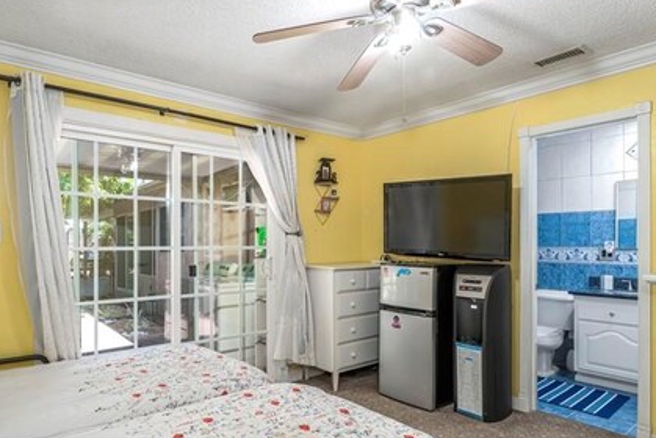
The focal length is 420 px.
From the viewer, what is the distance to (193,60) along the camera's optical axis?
276cm

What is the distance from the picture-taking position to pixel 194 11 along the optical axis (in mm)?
2190

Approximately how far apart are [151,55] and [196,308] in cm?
189

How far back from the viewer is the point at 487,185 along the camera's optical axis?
129 inches

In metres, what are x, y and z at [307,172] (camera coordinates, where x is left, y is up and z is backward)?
(0.23, 0.44, -4.15)

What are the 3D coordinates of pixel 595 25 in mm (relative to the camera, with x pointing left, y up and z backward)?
(-1445, 1055, -2626)

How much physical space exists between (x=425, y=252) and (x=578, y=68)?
1627 millimetres

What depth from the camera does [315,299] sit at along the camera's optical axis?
12.6 feet

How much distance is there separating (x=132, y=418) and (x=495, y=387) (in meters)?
2.51

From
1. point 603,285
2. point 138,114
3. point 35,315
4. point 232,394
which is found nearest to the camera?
point 232,394

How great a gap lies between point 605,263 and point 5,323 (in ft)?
16.8

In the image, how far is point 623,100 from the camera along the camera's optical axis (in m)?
3.07

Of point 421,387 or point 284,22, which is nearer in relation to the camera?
point 284,22

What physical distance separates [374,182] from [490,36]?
2.01 meters

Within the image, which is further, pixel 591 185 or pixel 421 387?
pixel 591 185

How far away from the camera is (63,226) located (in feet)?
7.99

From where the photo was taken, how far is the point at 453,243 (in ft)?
11.3

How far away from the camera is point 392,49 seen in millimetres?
2598

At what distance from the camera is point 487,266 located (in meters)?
3.31

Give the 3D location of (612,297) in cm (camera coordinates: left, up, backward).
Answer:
(-239, -69, -396)

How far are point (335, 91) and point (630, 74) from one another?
6.23ft

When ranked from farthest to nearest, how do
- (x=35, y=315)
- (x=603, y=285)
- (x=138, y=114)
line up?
(x=603, y=285), (x=138, y=114), (x=35, y=315)

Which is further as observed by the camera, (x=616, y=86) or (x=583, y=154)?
(x=583, y=154)
